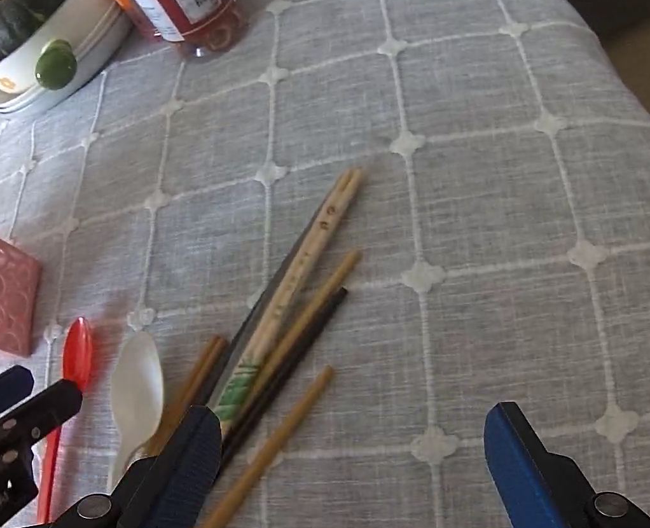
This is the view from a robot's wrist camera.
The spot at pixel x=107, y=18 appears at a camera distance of 298 millimeters.
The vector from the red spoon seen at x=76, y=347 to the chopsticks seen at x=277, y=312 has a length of 123 millimeters.
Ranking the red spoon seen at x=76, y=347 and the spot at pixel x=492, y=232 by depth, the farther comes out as the red spoon seen at x=76, y=347.
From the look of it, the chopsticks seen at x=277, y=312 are 197 millimeters from the camera.
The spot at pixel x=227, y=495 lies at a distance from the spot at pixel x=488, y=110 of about 218 millimeters.
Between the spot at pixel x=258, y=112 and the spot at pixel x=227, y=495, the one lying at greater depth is the spot at pixel x=258, y=112.
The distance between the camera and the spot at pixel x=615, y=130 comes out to 189 millimeters.
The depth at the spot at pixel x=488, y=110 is 214 millimeters.
